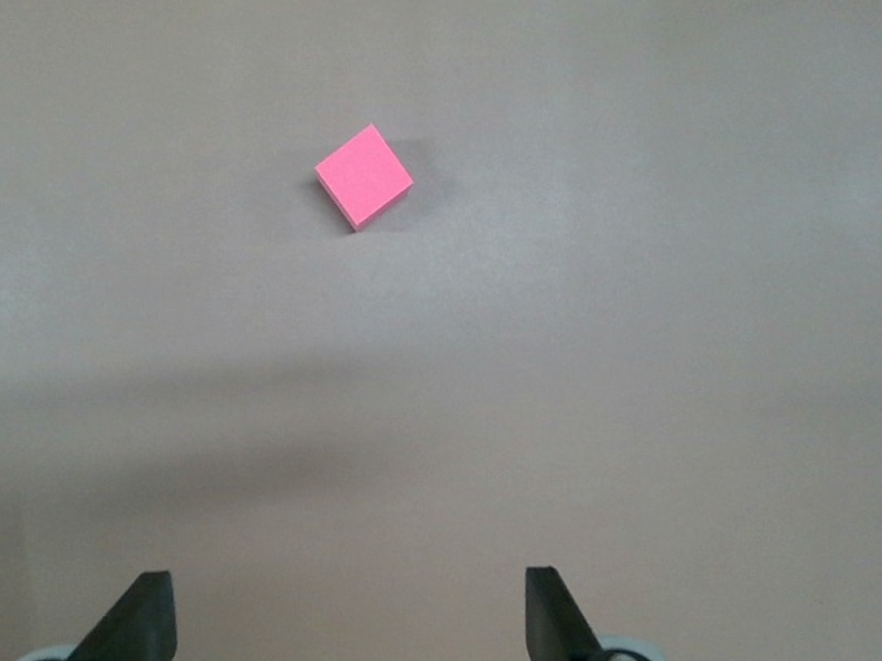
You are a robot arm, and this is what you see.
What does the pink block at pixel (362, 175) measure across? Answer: Somewhere near 6.2 cm.
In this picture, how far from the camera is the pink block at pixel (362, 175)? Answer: The pink block at pixel (362, 175) sits about 48.9 cm away.
